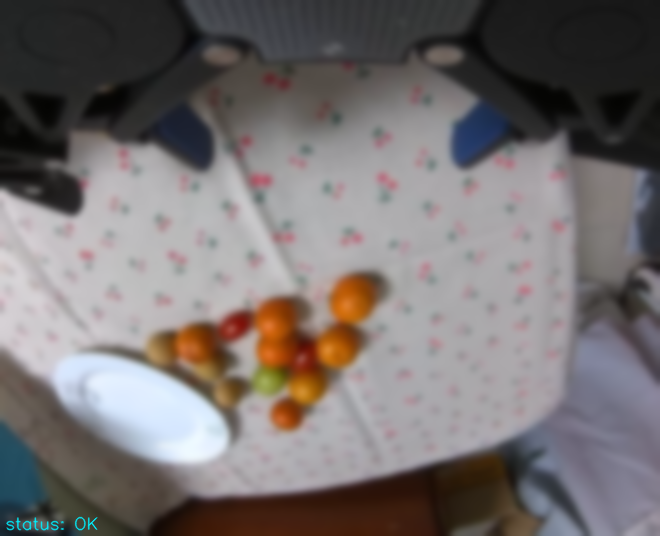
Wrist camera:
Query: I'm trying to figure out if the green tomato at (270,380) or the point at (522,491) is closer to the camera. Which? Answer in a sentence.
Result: The green tomato at (270,380) is closer.
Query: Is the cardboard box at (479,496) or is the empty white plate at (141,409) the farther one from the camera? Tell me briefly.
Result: the cardboard box
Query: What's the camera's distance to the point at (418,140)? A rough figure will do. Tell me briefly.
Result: About 218 millimeters from the camera.
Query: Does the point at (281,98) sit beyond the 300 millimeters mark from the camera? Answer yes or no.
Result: no
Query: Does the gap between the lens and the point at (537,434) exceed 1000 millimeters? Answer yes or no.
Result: no
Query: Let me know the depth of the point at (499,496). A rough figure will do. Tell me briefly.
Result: Looks like 533 millimeters.
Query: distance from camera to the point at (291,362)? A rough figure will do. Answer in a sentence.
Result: The point at (291,362) sits about 304 millimeters away.
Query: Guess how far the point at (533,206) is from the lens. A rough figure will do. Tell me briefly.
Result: Maybe 243 millimeters.
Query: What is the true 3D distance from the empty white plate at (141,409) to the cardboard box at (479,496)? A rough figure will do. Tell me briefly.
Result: About 561 millimeters.
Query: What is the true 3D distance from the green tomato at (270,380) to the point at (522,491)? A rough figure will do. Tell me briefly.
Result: Best guess: 541 millimeters.
